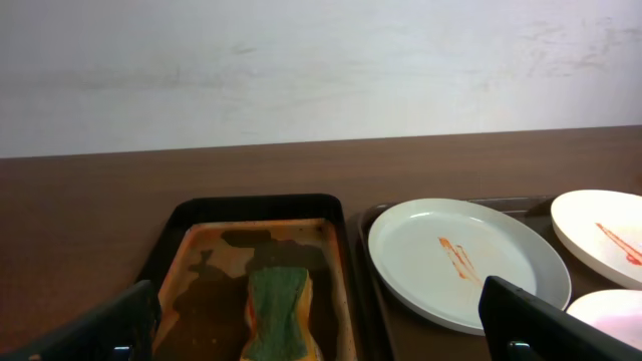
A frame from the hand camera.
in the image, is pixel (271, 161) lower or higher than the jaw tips Higher.
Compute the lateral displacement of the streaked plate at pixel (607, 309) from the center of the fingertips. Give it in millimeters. 246 mm right.
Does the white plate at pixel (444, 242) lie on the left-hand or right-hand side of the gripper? Right.
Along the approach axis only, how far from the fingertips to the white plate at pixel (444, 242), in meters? 0.232 m.
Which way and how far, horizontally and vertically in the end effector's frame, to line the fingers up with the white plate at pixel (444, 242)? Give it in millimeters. 140 mm right, then 153 mm down.
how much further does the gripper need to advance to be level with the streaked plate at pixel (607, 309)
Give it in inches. 5.1 in.
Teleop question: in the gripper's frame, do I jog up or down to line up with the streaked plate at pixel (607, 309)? Down.
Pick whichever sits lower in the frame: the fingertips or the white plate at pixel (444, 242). The fingertips.
